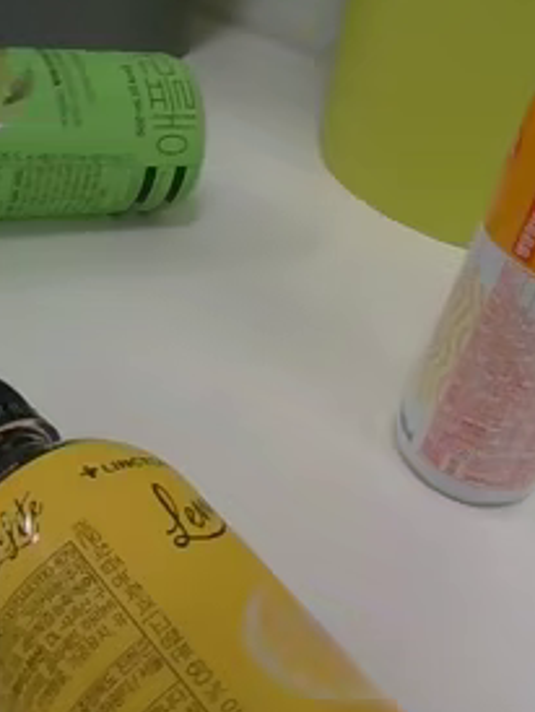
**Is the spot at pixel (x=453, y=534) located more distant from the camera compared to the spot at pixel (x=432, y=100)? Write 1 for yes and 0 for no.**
0

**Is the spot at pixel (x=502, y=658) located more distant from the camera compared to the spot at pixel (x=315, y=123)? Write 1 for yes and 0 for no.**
0

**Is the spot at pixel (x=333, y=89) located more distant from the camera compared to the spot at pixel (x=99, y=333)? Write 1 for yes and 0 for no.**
1

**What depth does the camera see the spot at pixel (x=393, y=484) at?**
Depth: 13.2 inches.

